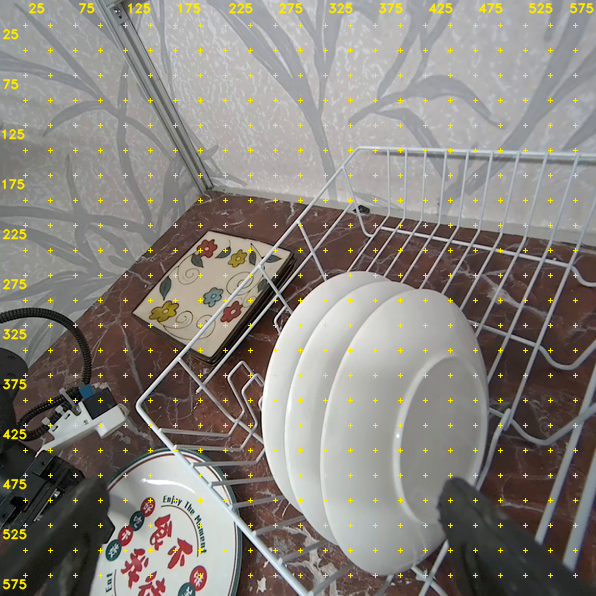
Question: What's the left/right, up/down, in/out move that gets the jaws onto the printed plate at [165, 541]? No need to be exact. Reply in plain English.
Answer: Relative to the gripper's fingertips, the printed plate at [165, 541] is positioned 11 cm to the left, 29 cm down and 15 cm forward.

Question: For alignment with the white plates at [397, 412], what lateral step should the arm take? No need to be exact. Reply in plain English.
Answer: The lateral shift required before the jaws line up with the white plates at [397, 412] is 8 cm to the right.

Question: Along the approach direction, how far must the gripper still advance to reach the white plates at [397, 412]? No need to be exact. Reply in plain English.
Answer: Projected onto the approach axis, the distance from the fingertips to the white plates at [397, 412] comes to 10 cm.

